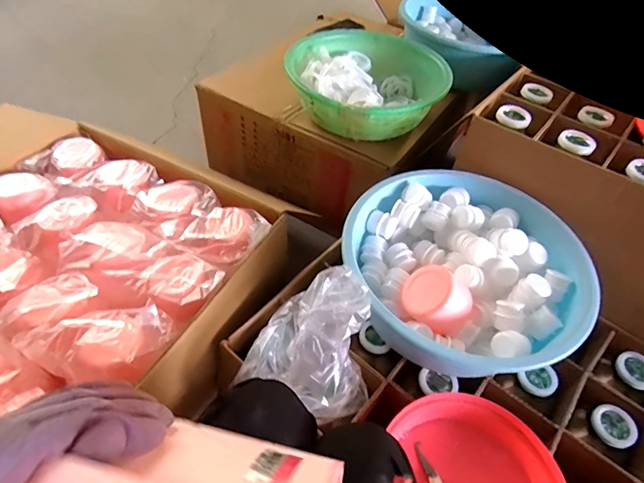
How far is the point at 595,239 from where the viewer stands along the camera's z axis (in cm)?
73.5

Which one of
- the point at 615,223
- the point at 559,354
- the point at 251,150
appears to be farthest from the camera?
the point at 251,150

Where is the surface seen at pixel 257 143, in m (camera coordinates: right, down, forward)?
(-0.154, -0.235, 1.012)

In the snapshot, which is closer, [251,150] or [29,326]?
[29,326]

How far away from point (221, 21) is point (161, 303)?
1.490 metres

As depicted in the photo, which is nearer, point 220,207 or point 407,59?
point 220,207

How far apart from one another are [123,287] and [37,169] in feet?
1.161

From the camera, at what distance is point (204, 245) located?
2.283ft

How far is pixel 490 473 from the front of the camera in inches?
21.59

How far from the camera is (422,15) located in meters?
1.179

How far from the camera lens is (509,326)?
1.968ft

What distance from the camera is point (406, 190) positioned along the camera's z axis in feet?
2.403

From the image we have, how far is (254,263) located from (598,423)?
0.570 metres

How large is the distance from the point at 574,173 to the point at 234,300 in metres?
0.614

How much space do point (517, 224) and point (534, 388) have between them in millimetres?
265

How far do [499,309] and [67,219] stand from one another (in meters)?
0.694

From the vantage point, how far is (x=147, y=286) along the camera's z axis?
2.057 feet

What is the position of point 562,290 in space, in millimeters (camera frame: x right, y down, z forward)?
(357, 73, 625)

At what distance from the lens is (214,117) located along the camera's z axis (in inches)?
38.96

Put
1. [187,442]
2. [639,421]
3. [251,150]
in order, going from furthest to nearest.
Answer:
[251,150], [639,421], [187,442]

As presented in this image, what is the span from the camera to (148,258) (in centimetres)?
66.2

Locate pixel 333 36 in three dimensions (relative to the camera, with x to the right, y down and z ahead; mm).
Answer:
(28, -489, 1004)

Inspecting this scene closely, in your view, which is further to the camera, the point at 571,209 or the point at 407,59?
the point at 407,59
